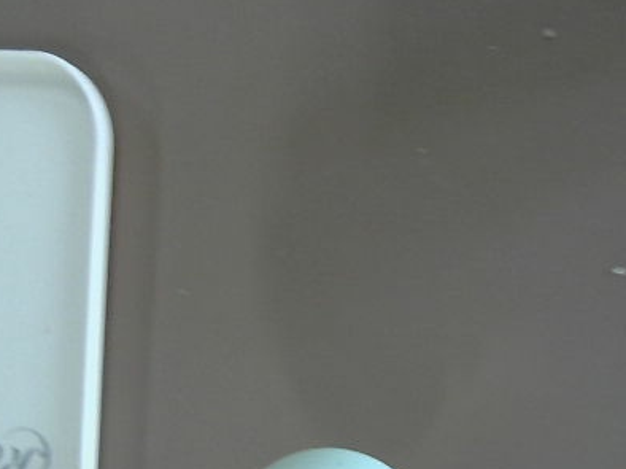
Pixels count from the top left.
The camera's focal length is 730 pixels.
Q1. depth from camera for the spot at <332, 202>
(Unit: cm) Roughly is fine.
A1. 27 cm from the camera.

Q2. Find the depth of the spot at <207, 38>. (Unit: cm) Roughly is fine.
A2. Somewhere near 29 cm.

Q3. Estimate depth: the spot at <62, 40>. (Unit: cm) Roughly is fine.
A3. Close to 32 cm.

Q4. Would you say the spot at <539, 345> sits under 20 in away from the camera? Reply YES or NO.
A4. YES

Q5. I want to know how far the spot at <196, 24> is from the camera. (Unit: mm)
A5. The camera is 292 mm from the spot at <196, 24>.

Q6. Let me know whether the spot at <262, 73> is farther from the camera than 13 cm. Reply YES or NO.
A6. YES

